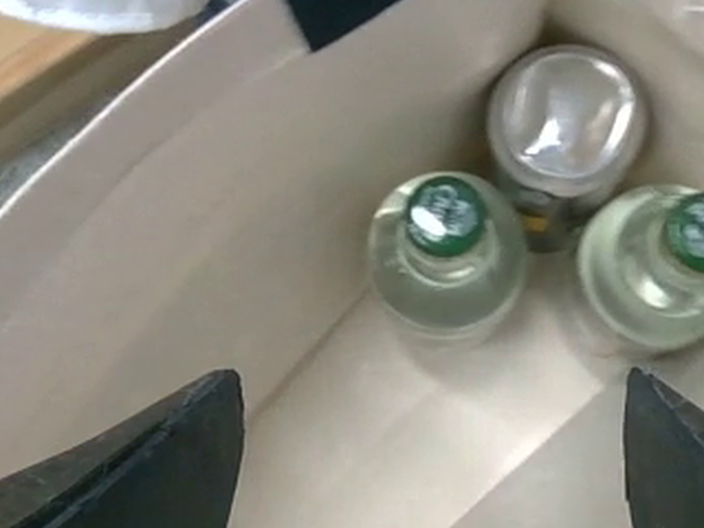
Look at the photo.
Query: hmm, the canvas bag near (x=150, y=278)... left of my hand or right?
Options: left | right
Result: left
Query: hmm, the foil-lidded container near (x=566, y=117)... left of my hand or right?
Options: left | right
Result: right
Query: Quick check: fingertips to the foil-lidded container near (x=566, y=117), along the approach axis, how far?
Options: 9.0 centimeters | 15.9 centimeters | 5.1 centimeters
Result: 15.9 centimeters
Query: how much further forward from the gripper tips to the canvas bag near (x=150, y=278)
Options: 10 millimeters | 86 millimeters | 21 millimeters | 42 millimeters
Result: 86 millimeters
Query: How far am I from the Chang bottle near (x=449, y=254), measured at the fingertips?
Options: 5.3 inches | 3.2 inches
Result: 5.3 inches
